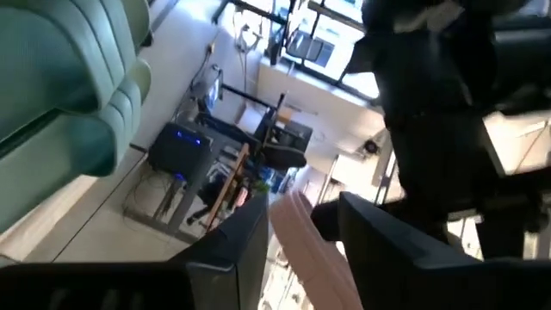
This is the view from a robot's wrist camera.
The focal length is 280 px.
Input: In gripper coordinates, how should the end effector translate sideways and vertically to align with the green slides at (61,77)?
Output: It's 7.5 inches left and 1.4 inches up.
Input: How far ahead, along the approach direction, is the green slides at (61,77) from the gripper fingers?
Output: 5.4 inches ahead.
